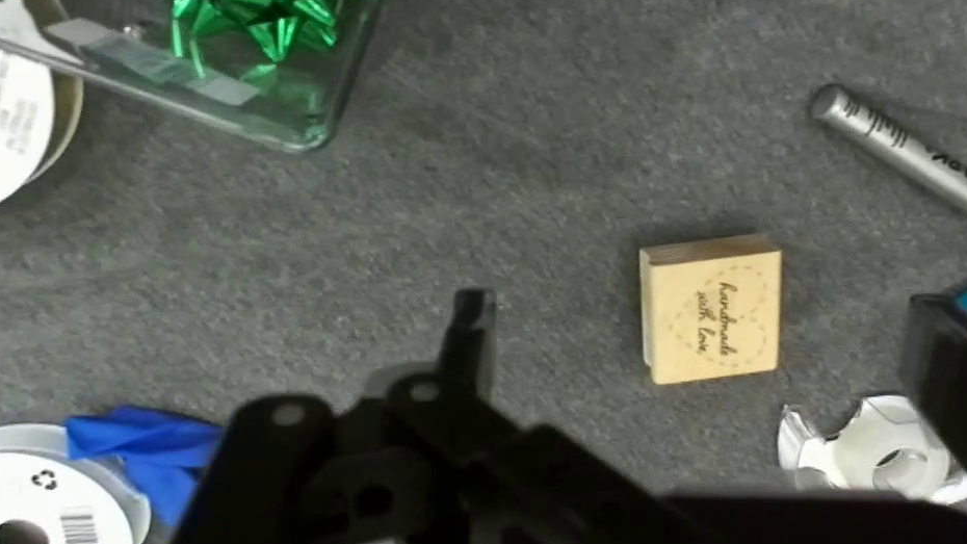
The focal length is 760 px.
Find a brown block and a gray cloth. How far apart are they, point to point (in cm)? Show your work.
Brown block: pixel (709, 278), depth ≈ 28.8 cm
Gray cloth: pixel (634, 2), depth ≈ 27.1 cm
Gap across the image ≈ 10.3 cm
Depth gap = 28.8 − 27.1 = 1.7 cm
Total distance = √(gap across the image² + depth gap²) = √(10.3² + 1.7²) = 10.4 cm
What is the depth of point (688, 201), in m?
0.30
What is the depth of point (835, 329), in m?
0.33
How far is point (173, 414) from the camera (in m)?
0.31
